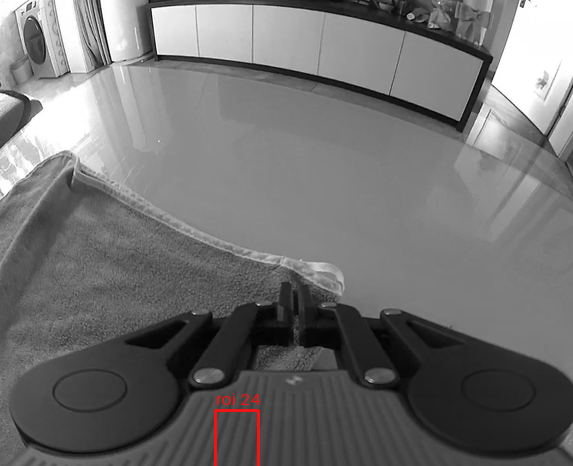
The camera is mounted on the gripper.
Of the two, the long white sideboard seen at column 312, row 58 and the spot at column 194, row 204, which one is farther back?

The long white sideboard seen at column 312, row 58.

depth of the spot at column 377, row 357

Approx. 6.4 cm.

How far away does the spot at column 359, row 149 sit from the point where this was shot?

Approx. 30.6 cm.

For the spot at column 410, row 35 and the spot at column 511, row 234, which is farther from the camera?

The spot at column 410, row 35.

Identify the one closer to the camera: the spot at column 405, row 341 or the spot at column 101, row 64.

The spot at column 405, row 341.

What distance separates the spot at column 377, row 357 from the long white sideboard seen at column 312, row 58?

Approx. 175.1 cm.

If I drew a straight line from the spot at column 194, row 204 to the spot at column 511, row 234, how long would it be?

Approx. 32.3 cm.

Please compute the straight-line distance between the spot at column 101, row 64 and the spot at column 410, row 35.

Approx. 247.1 cm.

